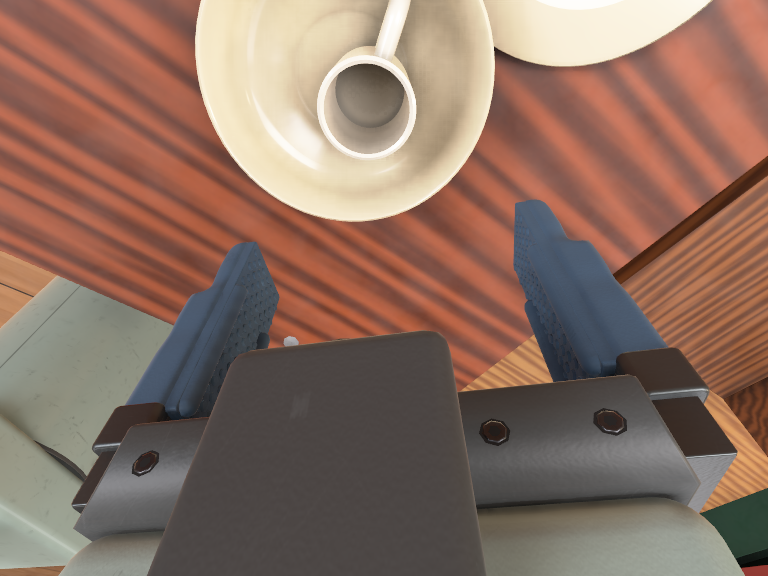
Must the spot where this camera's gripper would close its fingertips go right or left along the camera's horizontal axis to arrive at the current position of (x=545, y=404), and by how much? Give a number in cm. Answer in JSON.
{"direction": "right", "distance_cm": 2.6}

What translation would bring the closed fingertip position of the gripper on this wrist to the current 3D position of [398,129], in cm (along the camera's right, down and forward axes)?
(0.8, -9.2, 11.4)

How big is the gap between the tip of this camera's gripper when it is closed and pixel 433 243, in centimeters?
22.6

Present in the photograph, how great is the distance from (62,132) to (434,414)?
1.307ft

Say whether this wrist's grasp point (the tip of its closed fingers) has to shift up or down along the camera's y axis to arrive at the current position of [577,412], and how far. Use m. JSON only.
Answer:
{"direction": "down", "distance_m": 0.033}

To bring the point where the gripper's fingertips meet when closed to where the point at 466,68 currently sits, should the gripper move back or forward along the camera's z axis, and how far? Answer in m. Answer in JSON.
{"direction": "forward", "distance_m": 0.107}

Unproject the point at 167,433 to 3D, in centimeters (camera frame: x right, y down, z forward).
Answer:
(-4.1, 2.7, 7.7)

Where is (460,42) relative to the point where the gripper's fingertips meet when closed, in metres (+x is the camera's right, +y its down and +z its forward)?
(0.047, -0.141, 0.101)

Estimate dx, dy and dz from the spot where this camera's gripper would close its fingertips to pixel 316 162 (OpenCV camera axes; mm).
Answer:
(-53, -83, 158)

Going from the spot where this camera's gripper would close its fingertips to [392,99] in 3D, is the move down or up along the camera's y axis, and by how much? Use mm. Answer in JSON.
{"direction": "up", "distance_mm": 120}

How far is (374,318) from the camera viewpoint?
0.435 metres

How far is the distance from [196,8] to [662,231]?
407mm

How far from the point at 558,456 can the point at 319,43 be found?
11.54 inches

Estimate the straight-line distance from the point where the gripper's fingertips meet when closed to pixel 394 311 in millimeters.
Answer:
274

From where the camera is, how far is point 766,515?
51.64 inches

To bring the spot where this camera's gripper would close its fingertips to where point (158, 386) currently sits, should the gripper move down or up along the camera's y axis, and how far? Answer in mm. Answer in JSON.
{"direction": "down", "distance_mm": 37}

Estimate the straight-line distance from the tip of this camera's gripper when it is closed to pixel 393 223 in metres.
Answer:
0.212

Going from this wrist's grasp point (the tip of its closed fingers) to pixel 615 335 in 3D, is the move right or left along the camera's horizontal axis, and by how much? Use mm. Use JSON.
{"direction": "right", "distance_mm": 49}

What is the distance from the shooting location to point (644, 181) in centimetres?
33.9

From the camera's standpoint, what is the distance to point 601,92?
298mm
